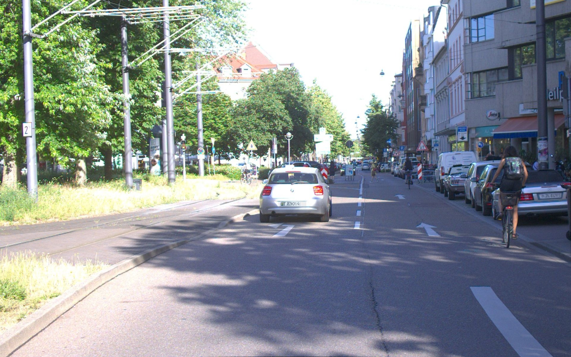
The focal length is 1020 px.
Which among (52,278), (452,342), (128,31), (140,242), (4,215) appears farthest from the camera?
(128,31)

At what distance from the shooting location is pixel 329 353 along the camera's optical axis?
8.21 metres

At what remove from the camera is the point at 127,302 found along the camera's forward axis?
36.7 feet

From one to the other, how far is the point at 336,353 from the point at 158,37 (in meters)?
36.7

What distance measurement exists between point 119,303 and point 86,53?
20946 millimetres

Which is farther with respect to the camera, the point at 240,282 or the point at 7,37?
the point at 7,37

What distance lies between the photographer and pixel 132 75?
138 feet

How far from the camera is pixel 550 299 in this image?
11.3 m

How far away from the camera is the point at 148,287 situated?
41.8 ft

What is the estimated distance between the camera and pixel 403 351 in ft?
27.4

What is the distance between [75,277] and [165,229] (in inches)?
426

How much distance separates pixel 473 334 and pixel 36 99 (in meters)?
26.2

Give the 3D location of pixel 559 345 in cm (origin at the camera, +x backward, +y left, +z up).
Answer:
(-857, -232, -142)

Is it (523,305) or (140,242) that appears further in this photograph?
(140,242)

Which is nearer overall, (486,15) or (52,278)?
(52,278)

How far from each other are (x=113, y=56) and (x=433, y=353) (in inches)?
1405

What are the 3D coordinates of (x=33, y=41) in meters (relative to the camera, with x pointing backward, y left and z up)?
(-32.20, 7.91, 4.18)

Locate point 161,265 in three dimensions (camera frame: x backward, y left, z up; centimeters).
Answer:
(-1533, 183, -136)

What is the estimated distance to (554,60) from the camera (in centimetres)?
4127

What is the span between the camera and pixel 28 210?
2655 centimetres

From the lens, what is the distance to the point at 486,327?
9.41 metres

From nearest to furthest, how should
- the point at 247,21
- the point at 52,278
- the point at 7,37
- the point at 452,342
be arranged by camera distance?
the point at 452,342
the point at 52,278
the point at 7,37
the point at 247,21

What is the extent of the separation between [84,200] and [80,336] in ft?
71.9
